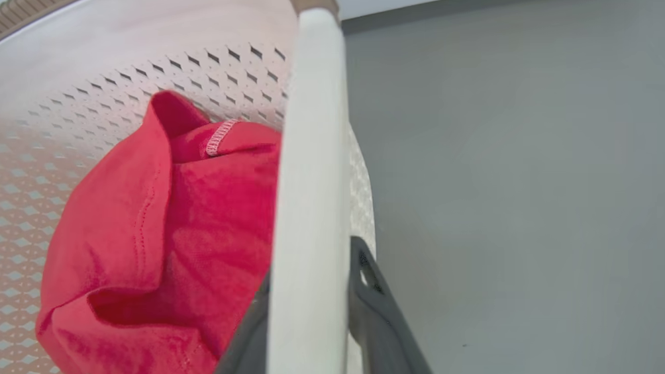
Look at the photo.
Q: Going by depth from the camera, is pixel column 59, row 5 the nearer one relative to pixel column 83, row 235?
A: Yes
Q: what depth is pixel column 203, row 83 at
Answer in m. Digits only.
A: 0.168
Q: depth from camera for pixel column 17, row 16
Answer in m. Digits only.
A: 0.132
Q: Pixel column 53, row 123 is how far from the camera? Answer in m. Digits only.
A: 0.195
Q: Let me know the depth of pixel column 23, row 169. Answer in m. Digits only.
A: 0.204
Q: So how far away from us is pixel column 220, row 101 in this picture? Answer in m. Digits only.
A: 0.177
